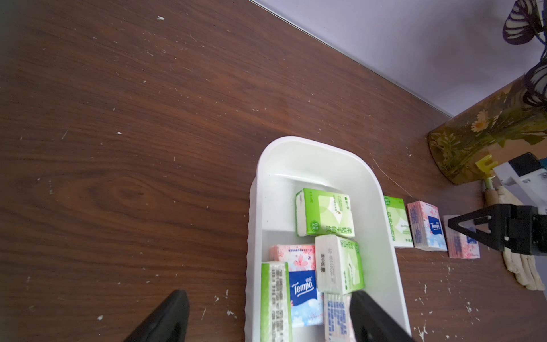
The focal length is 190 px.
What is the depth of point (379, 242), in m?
0.224
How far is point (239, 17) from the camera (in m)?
0.328
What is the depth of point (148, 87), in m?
0.225
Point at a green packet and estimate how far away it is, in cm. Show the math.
Position in the image: (323, 208)
Opposite edges: (296, 212), (351, 213)
Apparent span = sqrt((351 - 296)^2 + (213 - 212)^2) = 55 px
Actual span: about 7.2 cm
Distance from the camera = focal length * actual span / apparent span = 190 * 7.2 / 55 = 24.9 cm
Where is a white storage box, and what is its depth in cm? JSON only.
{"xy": [299, 163], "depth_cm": 24.3}
